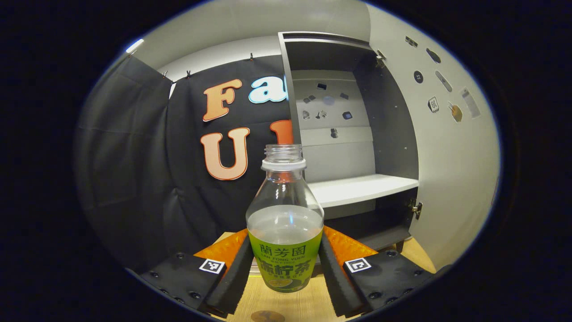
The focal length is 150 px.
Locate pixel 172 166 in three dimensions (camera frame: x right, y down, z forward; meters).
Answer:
(-0.707, 0.025, 0.691)

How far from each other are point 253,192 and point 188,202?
1.480ft

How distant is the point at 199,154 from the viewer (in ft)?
2.46

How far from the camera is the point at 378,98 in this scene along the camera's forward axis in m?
0.43

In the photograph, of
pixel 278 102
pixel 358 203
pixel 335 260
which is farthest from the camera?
pixel 278 102

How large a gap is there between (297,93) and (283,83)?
0.806 ft

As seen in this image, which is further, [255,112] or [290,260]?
[255,112]

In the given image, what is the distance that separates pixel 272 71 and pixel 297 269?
104.1 centimetres

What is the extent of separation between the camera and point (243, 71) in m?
0.77

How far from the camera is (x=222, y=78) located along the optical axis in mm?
768

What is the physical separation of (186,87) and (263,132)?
79.7 cm

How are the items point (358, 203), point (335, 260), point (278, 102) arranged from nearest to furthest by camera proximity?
point (335, 260) < point (358, 203) < point (278, 102)

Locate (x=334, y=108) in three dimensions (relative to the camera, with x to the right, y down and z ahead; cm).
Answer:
(22.4, -27.6, 57.7)

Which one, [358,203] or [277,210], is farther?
[358,203]

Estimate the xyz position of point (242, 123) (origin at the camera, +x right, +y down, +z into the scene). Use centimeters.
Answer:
(-23.4, -24.4, 73.6)

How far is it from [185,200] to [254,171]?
51.4cm

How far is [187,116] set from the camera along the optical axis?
753 mm

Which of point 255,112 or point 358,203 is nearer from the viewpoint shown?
point 358,203

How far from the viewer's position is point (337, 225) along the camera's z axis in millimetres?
469

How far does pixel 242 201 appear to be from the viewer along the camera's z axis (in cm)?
74.5

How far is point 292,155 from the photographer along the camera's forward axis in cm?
10.7

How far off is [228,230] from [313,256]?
869mm

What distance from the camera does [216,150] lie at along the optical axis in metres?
0.74
